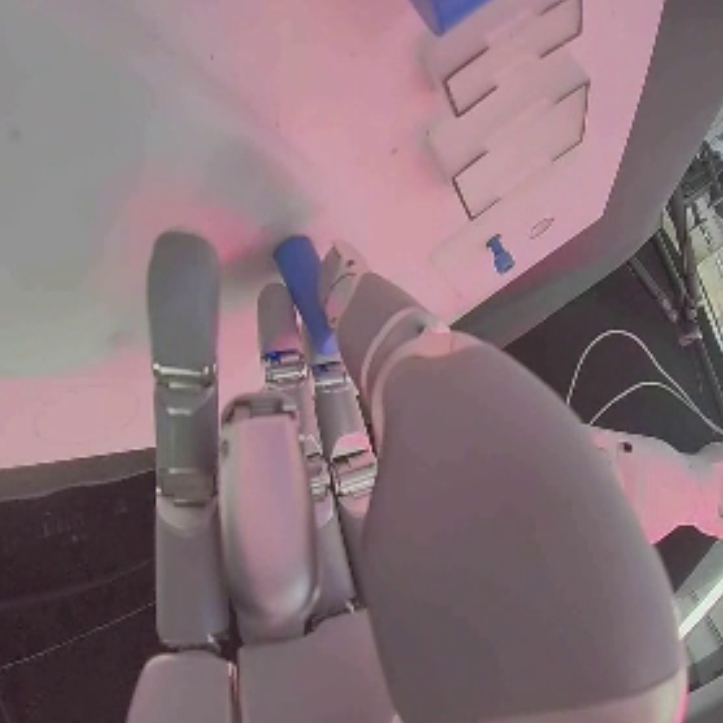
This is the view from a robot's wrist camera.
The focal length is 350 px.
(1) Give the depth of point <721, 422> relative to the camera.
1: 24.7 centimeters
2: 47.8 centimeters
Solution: 2
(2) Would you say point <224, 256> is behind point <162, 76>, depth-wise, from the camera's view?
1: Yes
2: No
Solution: 1
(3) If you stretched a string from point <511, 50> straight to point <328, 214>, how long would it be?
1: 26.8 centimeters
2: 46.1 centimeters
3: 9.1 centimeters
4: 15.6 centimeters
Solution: 3
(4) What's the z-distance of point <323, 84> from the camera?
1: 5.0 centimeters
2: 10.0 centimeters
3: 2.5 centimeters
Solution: 2
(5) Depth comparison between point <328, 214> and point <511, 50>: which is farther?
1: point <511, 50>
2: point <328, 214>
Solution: 2
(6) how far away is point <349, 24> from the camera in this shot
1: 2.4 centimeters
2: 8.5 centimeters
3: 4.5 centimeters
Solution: 2
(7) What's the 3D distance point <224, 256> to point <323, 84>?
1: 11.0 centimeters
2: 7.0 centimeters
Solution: 2
